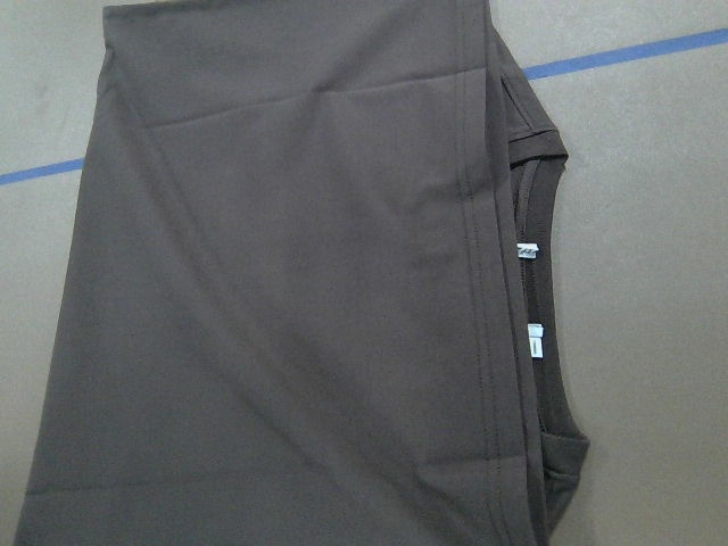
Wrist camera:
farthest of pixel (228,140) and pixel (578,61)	pixel (228,140)
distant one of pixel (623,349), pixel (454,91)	pixel (454,91)
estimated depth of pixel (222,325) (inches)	14
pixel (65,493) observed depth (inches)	14
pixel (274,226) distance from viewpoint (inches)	14
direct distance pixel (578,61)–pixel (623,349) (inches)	7
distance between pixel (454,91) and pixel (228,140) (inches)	7
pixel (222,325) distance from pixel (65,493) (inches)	6
